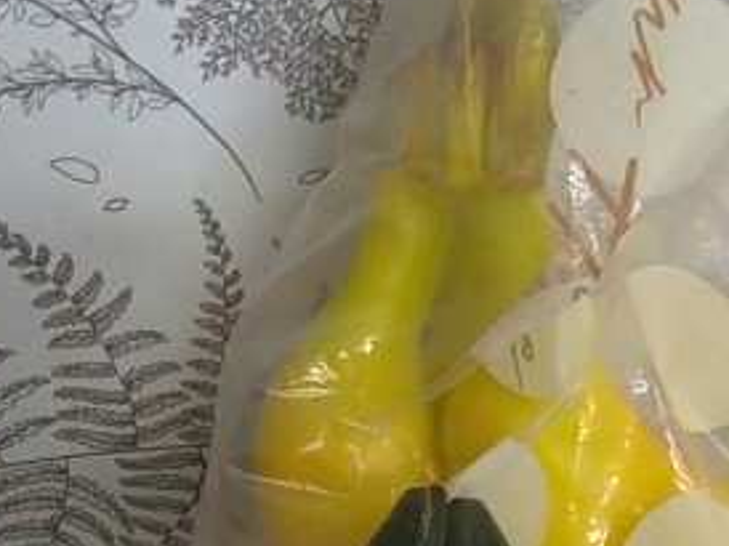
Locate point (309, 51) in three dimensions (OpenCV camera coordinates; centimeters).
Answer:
(-1.0, -4.2, 20.7)

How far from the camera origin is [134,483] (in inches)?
8.13

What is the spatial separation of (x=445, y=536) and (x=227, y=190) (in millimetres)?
104

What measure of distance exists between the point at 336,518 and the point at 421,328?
33 mm

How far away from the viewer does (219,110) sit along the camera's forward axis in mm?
205

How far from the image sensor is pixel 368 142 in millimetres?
193

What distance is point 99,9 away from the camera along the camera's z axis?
200 mm

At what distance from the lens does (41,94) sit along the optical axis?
7.82 inches

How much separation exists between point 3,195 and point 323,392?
0.255 ft

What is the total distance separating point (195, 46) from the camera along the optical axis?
203mm

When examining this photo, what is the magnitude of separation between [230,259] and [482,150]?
2.29 inches

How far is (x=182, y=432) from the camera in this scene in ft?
0.681

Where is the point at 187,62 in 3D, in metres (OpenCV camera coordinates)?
(-0.032, -0.038, 0.203)

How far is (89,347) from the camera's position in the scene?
20.3cm

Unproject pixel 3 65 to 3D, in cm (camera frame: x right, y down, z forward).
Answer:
(-6.4, -3.6, 19.7)

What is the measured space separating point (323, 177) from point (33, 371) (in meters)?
0.066

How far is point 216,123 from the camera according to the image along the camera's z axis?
0.205 metres
